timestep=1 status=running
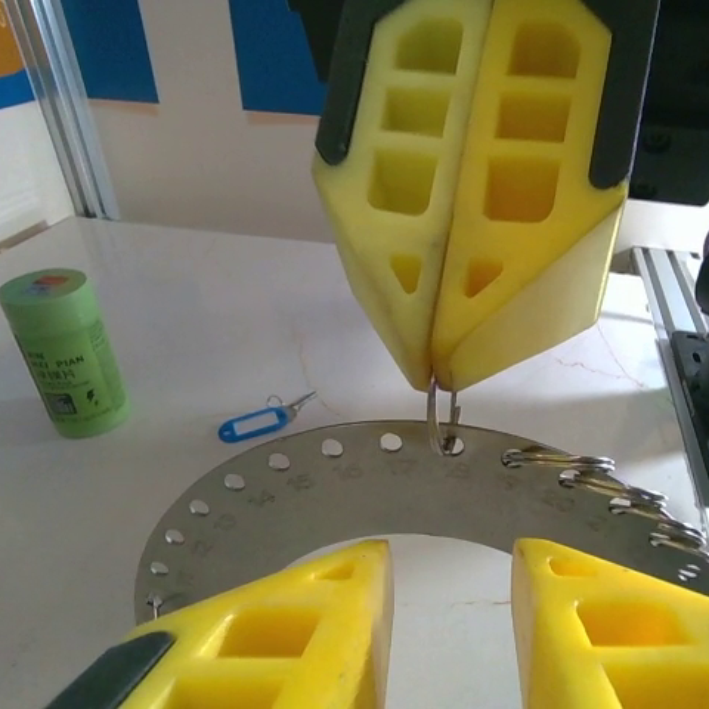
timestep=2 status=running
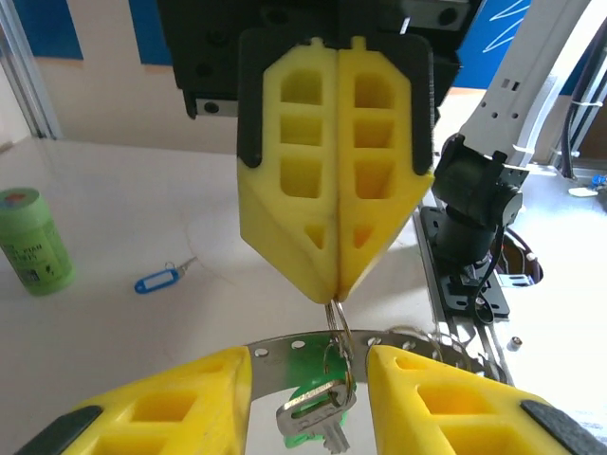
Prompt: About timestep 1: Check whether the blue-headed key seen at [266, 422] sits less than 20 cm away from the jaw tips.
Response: nope

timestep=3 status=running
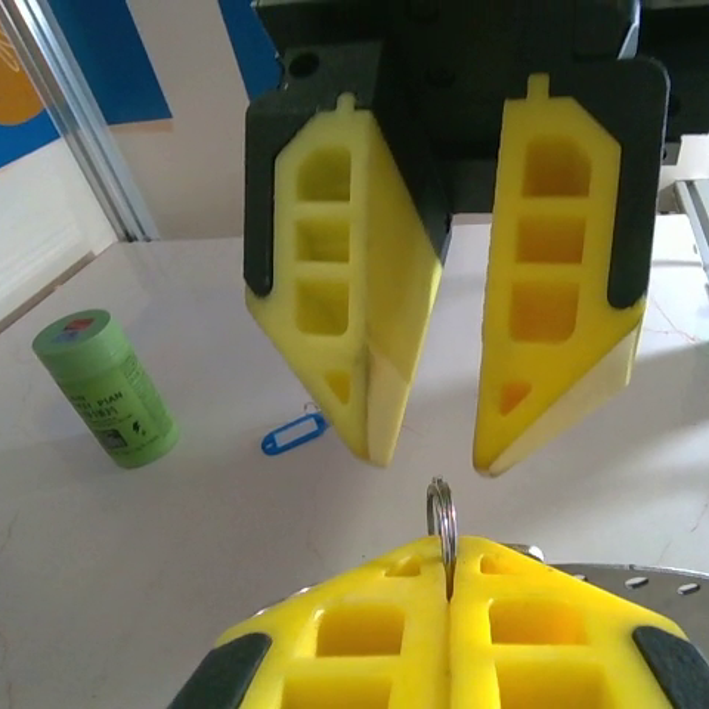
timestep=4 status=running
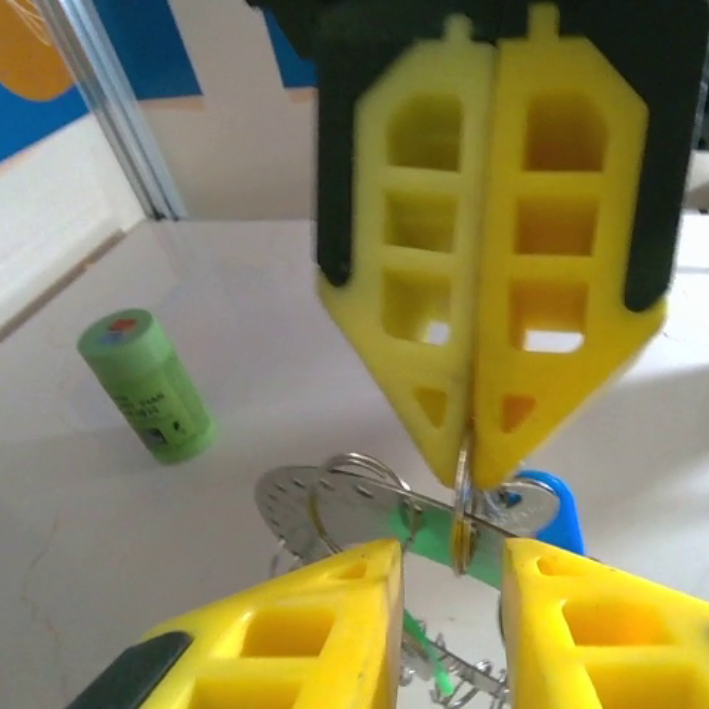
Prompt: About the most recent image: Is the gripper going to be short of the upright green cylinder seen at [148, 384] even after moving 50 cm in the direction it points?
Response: nope

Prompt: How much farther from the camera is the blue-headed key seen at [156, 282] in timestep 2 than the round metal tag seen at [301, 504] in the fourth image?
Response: 30.4 cm

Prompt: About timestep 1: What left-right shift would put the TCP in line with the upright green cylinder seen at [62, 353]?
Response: 24.3 cm left

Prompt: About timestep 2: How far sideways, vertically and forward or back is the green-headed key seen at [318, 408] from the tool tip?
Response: 0.2 cm right, 2.1 cm down, 0.4 cm forward

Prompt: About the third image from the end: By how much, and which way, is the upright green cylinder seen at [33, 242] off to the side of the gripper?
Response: 26.7 cm left

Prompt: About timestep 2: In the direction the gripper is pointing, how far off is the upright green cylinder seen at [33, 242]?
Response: 24.7 cm

